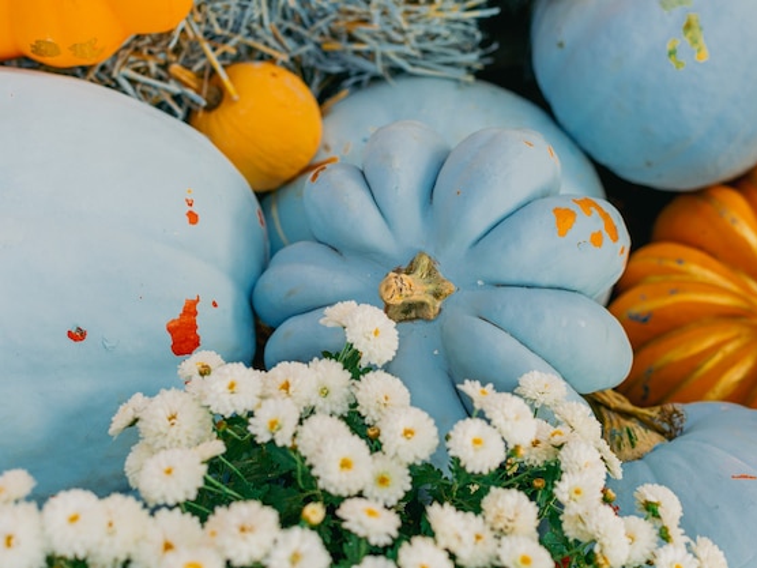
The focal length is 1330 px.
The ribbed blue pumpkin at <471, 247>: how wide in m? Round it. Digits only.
0.22

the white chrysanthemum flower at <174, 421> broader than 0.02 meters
yes

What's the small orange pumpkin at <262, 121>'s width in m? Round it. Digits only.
0.08

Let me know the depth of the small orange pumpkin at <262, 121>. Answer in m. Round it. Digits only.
1.03

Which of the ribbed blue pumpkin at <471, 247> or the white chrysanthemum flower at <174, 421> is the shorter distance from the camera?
white chrysanthemum flower

